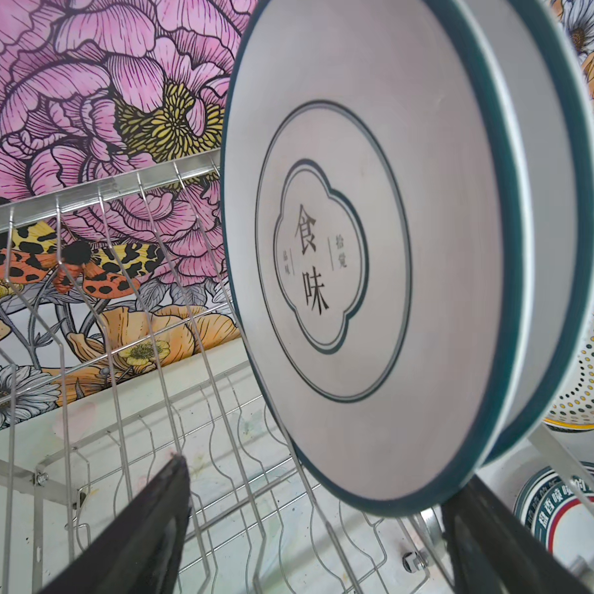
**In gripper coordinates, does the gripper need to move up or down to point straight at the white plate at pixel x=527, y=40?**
up

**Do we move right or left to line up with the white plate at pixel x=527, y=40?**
right

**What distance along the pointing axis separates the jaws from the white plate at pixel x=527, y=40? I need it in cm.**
1.7 cm

